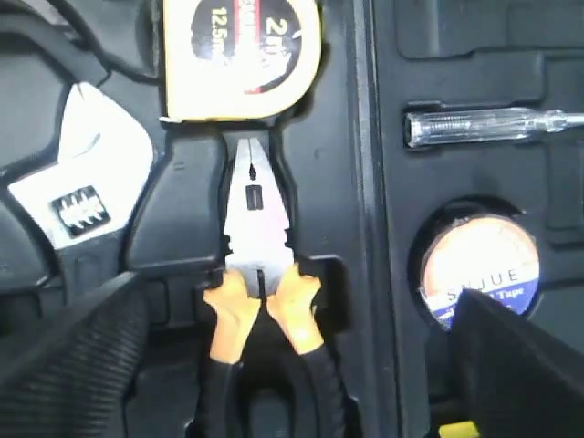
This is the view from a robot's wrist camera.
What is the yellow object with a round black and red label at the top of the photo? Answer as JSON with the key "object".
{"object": "tape measure"}

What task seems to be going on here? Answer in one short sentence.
A gripper seems to be picking up or putting away tools in a tool case.

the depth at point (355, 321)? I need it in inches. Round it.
Approximately 7 inches.

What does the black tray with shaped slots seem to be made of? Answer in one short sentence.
It seems to be made of molded black plastic.

